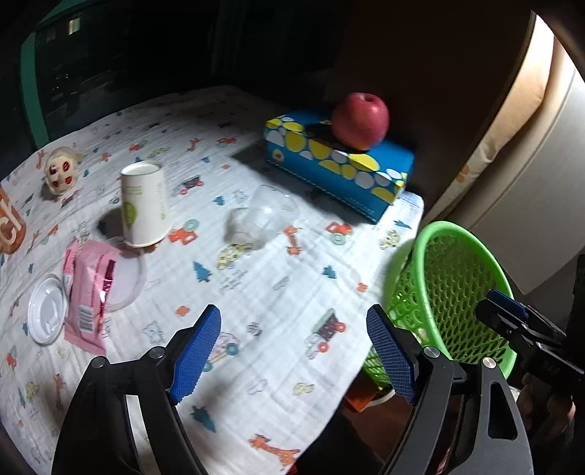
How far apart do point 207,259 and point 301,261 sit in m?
0.11

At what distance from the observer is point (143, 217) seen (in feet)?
0.68

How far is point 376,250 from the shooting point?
0.992 ft

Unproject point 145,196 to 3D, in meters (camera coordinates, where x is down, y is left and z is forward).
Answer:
(-0.055, 0.156, 0.199)

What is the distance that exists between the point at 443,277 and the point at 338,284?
0.914 ft

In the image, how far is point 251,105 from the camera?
537 mm

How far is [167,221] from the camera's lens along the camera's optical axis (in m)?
0.25

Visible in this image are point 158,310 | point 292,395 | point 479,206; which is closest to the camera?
point 292,395

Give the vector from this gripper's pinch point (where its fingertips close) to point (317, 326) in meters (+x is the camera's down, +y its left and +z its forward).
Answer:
(0.048, -0.028, 0.099)

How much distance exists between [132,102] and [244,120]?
36.3 cm

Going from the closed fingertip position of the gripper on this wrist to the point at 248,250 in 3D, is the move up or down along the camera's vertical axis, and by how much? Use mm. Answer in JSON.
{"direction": "up", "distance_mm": 33}

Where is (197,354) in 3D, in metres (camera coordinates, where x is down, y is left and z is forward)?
(0.045, 0.040, 0.083)

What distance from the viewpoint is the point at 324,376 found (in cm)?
19.8

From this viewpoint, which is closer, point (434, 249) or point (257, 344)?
point (257, 344)

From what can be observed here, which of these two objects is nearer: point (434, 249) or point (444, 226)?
point (444, 226)

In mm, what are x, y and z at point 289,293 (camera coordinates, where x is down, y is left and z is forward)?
(50, 3, 248)

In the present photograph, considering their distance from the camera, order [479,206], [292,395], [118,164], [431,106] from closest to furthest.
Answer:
[292,395], [431,106], [118,164], [479,206]

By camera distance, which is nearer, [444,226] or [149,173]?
[149,173]

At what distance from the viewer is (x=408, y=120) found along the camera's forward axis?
31.9cm

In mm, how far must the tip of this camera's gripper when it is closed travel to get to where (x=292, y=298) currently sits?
115

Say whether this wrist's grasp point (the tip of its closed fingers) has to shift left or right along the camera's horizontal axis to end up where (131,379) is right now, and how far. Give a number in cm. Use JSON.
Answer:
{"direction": "left", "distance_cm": 5.8}

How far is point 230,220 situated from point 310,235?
110 mm

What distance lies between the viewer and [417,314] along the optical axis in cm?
23.0

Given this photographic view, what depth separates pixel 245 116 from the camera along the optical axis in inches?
19.08

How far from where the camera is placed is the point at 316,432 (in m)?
0.16

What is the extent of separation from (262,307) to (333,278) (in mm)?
92

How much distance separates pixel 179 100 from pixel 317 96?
39.9 centimetres
